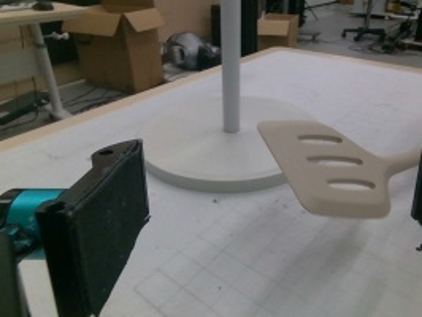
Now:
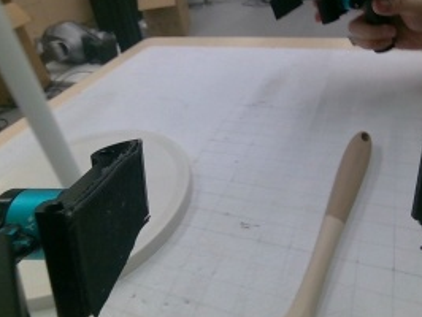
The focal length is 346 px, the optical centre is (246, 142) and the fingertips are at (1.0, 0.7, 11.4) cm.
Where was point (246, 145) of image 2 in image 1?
[372, 130]
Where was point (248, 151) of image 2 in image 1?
[374, 134]
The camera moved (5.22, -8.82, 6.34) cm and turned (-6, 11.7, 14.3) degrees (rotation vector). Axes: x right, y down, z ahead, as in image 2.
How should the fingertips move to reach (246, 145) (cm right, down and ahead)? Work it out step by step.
Match in image 1: (372, 130)
Lens distortion: small
Corrected for the turn = (372, 130) rotated by (6, -11.7, -14.3) degrees = (287, 74)
Parallax in y = 74 - 145 = -71 px
Pixels from centre = 74 - 142 = -68 px
Depth = (focal length * move down - pixels from centre * move ahead) / parallax = (346 * (-8.82) - (-68) * 6.34) / (-71) = (-3051.72 - (-431.12)) / (-71) = -2620.6 / (-71) = 36.9 cm
Right of the camera: about 0.1 cm
Down from the camera: about 0.2 cm
From the fingertips = (right, down, depth) - fingertips = (0.1, 0.2, 36.9) - (1.0, 0.7, 11.4) = (-0.9, -0.5, 25.5) cm
Would closing now pinch that exact spot? no
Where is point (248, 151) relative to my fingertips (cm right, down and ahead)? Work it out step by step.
Match in image 1: (374, 134)
Lens distortion: small
Corrected for the turn = (374, 134) rotated by (6, -11.7, -14.3) degrees = (290, 77)
Parallax in y = 77 - 151 = -74 px
Pixels from centre = 77 - 142 = -65 px
Depth = (focal length * move down - pixels from centre * move ahead) / parallax = (346 * (-8.82) - (-65) * 6.34) / (-74) = (-3051.72 - (-412.1)) / (-74) = -2639.62 / (-74) = 35.7 cm
Right of the camera = (x - centre x) * depth / focal length = (248 - 246) * 35.7 / 346 = 0.2 cm
Down from the camera = (y - centre y) * depth / focal length = (151 - 142) * 35.7 / 346 = 0.9 cm
From the fingertips = (right, down, depth) - fingertips = (0.2, 0.9, 35.7) - (1.0, 0.7, 11.4) = (-0.8, 0.2, 24.3) cm
Would closing now pinch that exact spot? no
